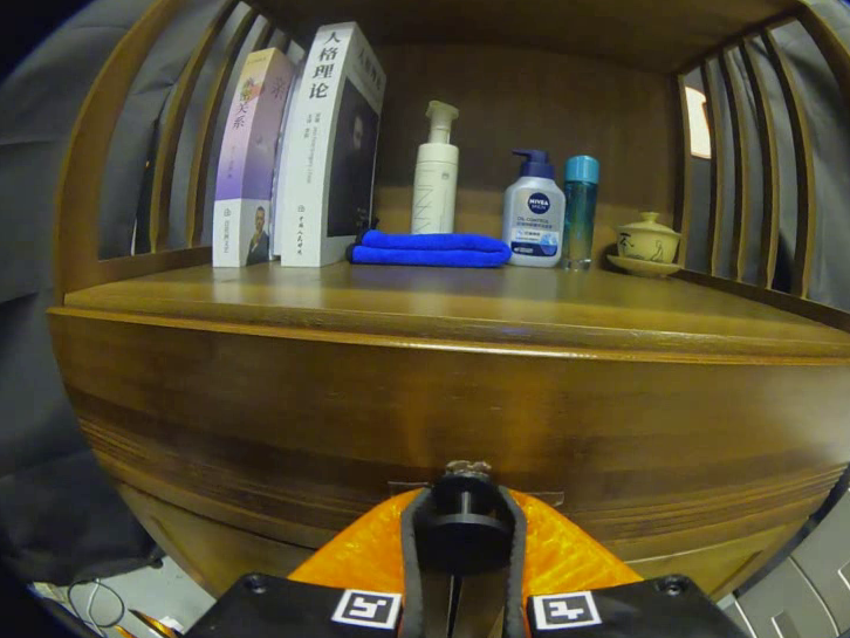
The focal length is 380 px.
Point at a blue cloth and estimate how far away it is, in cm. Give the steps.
Location: (425, 251)
Opposite edges: (354, 246), (509, 253)
Span in pixels = √((509 − 354)² + (253 − 246)²) = 155 px
Physical span ≈ 13.3 cm
Depth = focal length × physical span ÷ span in pixels = 380 × 13.3 ÷ 155 = 32.6 cm
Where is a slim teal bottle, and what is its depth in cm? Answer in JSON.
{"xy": [582, 171], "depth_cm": 34.8}
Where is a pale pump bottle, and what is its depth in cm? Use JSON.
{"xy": [436, 175], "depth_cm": 34.7}
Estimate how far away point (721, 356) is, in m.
0.15
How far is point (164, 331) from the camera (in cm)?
13.6
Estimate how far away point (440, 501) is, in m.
0.14
